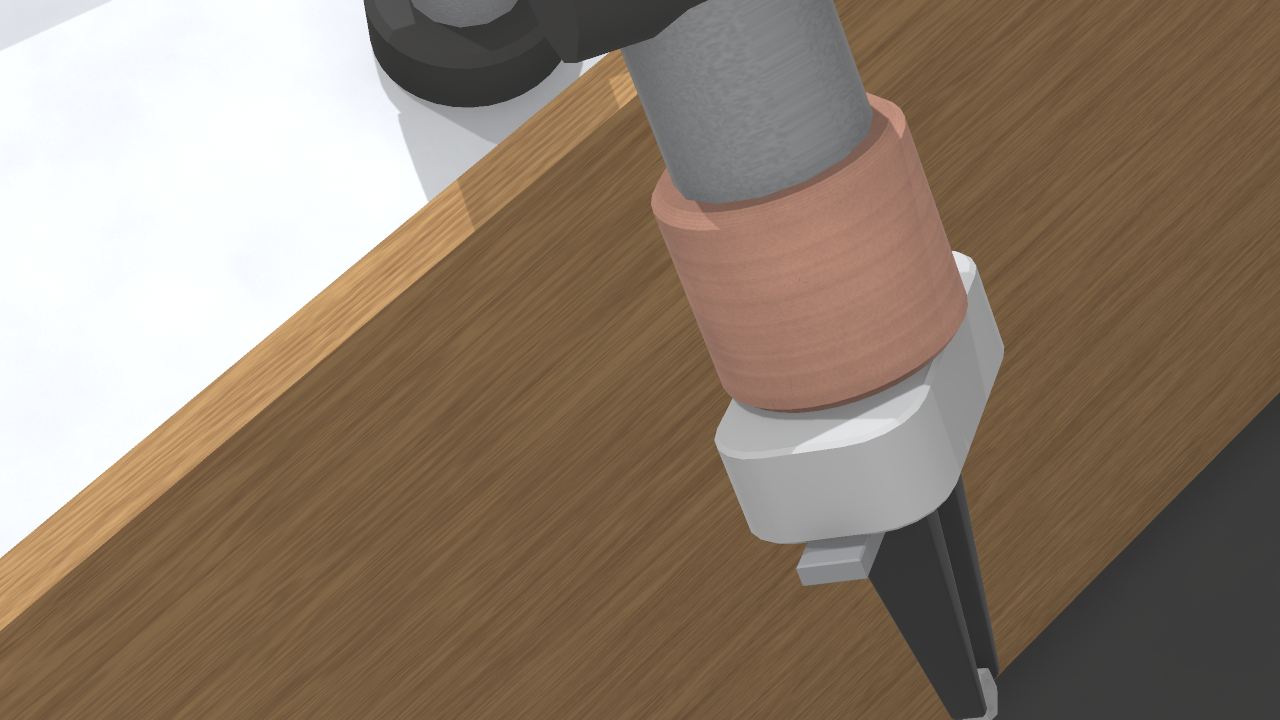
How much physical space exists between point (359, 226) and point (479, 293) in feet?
0.478

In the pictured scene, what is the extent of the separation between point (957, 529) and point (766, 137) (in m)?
0.134

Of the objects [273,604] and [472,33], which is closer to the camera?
[273,604]

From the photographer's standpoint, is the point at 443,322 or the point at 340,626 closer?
the point at 443,322

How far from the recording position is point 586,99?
3.239ft

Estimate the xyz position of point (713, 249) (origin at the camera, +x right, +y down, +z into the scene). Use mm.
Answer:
(17, -25, 647)

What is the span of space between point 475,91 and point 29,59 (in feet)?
0.626

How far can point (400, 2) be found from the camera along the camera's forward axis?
1137 mm

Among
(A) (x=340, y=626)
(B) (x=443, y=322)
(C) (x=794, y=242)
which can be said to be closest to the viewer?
(C) (x=794, y=242)

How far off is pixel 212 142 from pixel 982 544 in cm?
76.0

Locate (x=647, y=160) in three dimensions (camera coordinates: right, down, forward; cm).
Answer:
(0.3, -7.3, 102.9)

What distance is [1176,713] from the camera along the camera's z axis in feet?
6.660

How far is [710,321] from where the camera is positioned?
0.665m

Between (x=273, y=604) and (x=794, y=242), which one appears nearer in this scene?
(x=794, y=242)

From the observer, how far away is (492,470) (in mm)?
1104

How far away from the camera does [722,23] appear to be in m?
0.624

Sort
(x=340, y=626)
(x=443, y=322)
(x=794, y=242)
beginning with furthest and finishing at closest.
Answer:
(x=340, y=626) > (x=443, y=322) > (x=794, y=242)

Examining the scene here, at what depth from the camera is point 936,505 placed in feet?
2.161

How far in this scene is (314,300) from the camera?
3.110 feet

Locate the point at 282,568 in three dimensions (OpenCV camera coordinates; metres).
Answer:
(-0.129, 0.076, 1.016)

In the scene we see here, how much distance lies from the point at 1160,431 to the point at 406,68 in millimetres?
936

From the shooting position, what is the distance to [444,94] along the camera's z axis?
1.142 m

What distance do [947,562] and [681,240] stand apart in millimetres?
114
